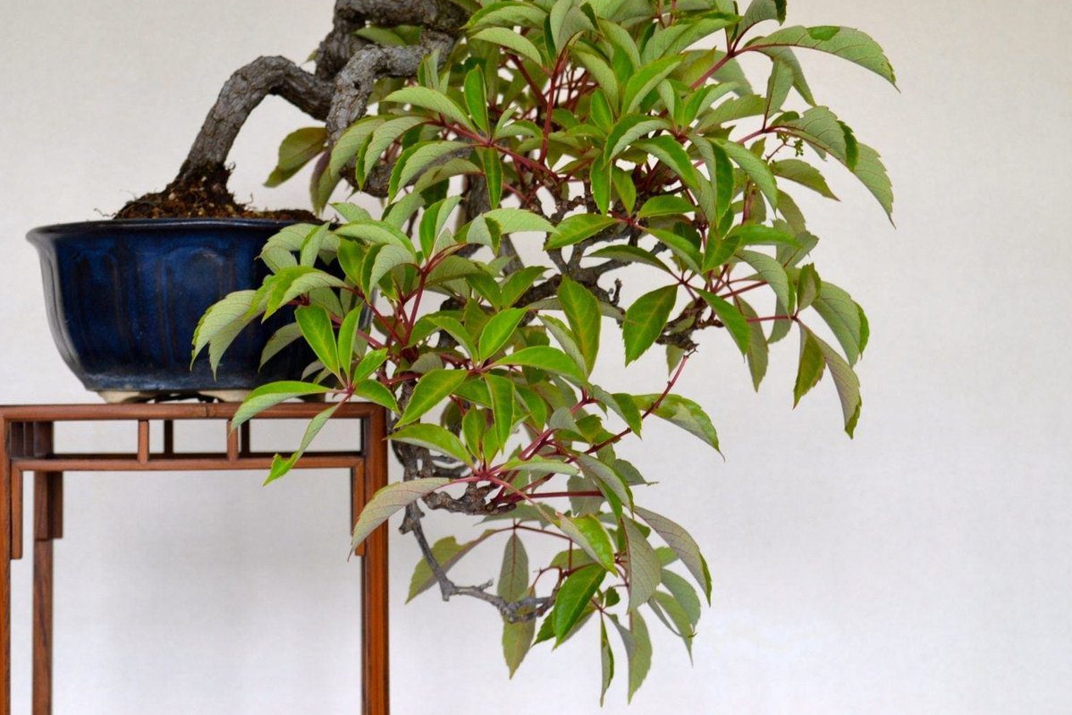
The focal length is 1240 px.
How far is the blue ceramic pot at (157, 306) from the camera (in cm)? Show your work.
Edge pixels: (46, 311), (292, 307)
Actual size ≈ 22.5 cm
Size in the image = √((292 − 46)² + (311 − 307)²) = 246 px
Depth = focal length × actual size ÷ size in the image = 1240 × 22.5 ÷ 246 = 113.4 cm
